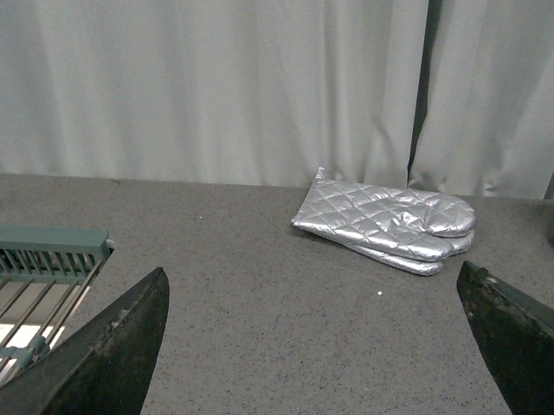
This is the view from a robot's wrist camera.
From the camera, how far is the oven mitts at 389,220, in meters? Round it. Along the camera's viewing axis, the oven mitts at 389,220 is 0.51 meters out.
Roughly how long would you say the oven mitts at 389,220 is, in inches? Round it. The estimate for the length of the oven mitts at 389,220 is 10 inches.
